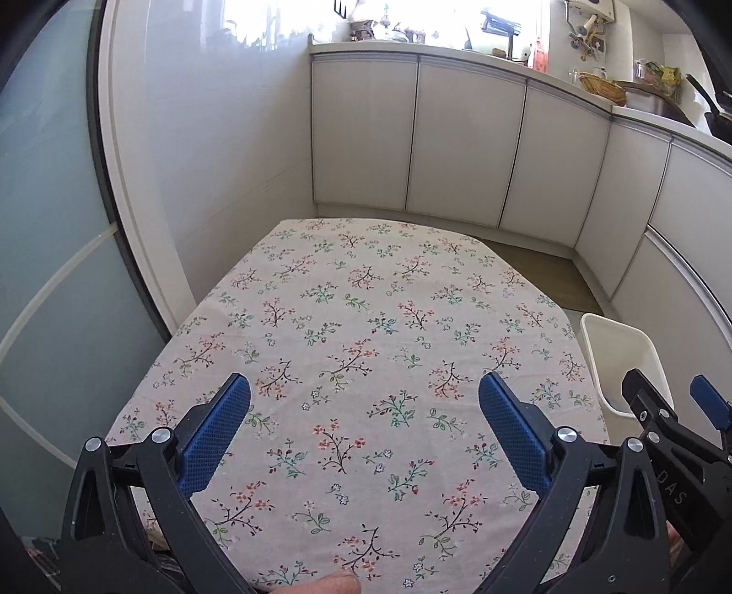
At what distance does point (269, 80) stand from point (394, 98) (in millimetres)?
456

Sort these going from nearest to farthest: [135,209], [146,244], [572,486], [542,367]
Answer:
[572,486] < [135,209] < [146,244] < [542,367]

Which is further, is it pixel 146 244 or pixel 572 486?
pixel 146 244

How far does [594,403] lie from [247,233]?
2.827 feet

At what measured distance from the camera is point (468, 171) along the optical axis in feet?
3.133

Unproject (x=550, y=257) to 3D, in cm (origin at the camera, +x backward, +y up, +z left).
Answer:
(-108.7, 19.1, -84.6)

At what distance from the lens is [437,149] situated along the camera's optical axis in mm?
927

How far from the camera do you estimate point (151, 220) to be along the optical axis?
0.942ft

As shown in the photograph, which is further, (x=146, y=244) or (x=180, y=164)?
(x=180, y=164)

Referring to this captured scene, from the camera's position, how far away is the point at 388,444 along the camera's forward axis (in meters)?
0.256

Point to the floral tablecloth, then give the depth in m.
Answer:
(366, 320), 0.392 m

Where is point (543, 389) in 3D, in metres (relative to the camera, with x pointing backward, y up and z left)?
(-0.300, -0.119, -0.230)

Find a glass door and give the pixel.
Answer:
[46,273]

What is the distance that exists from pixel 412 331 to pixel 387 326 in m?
0.035

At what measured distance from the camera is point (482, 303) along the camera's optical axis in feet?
1.410

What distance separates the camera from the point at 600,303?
2.708 ft

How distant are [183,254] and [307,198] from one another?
702mm

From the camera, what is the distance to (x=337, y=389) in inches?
12.01

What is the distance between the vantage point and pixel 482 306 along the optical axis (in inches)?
16.68
